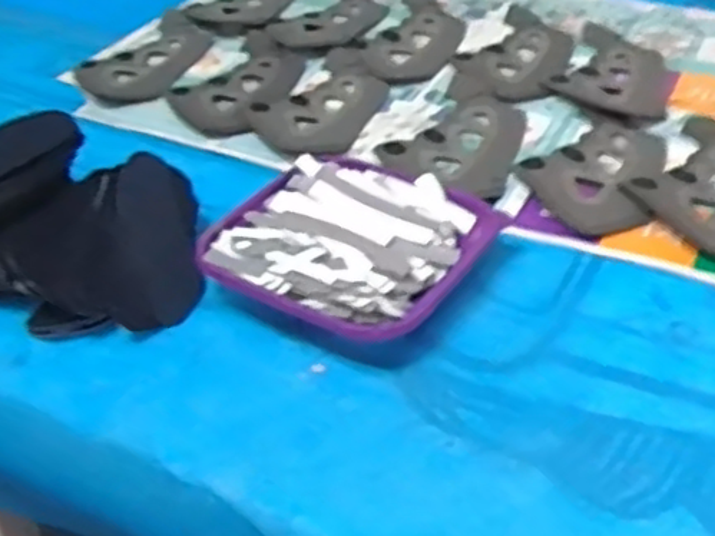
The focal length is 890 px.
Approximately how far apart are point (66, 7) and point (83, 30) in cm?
3.6

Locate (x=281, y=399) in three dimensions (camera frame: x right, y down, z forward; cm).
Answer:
(-4.9, 8.4, 57.3)

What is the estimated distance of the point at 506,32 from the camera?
1.012 metres

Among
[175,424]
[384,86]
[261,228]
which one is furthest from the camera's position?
[384,86]

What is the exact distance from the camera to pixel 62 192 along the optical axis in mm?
673

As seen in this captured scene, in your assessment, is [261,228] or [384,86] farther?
[384,86]

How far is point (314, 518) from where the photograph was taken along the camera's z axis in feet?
1.675

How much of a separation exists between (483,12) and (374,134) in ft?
1.095

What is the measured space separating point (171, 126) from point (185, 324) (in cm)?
28.3

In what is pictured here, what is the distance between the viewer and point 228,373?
58.7cm

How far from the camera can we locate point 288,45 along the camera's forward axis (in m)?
0.987

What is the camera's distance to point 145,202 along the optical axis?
0.668m

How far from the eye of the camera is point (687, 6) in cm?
108.7

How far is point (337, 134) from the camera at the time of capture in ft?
2.754

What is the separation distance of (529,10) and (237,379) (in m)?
0.667

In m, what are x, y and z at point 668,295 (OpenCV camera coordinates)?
(0.226, 0.020, 0.654)

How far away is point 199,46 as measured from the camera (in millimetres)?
993

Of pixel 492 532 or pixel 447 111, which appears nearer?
pixel 492 532

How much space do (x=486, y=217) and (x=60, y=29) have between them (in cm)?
58.8

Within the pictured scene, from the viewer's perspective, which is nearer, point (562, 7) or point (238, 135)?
point (238, 135)

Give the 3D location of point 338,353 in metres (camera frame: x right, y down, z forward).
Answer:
(-0.013, 0.057, 0.599)

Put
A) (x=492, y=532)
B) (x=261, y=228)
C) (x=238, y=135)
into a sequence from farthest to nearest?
1. (x=238, y=135)
2. (x=261, y=228)
3. (x=492, y=532)

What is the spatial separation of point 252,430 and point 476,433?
139mm
